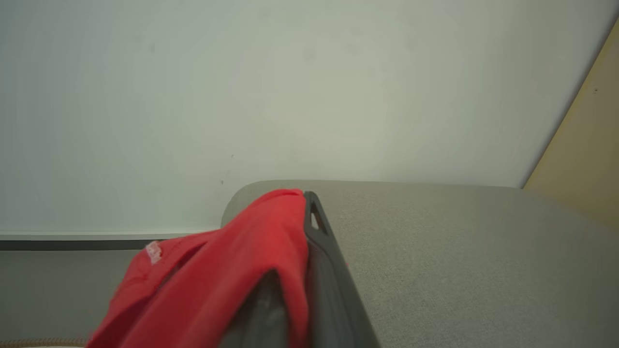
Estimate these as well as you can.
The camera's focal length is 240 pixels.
How much distance separates the camera from the spot at column 255, row 85? Report lengths in cm.
57.5cm.
How much distance separates the camera from the spot at column 533, row 97? Report lengths in cm.
74.6cm.
How much distance separates the camera from the spot at column 178, row 221? Report lengths in cm.
69.0cm.
